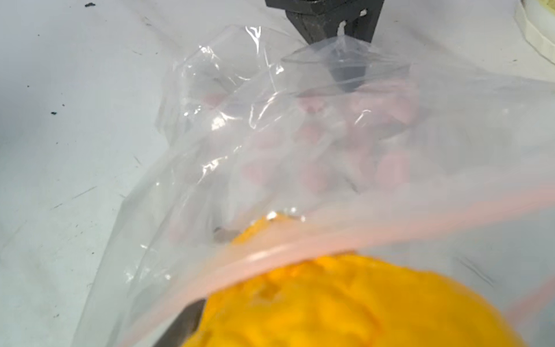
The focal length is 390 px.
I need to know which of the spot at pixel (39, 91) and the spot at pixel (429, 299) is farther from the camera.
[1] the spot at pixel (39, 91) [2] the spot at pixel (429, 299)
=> 1
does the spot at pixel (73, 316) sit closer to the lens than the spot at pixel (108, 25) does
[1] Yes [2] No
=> 1
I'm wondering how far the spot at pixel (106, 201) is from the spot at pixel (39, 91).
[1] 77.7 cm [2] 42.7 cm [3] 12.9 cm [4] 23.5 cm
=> 3
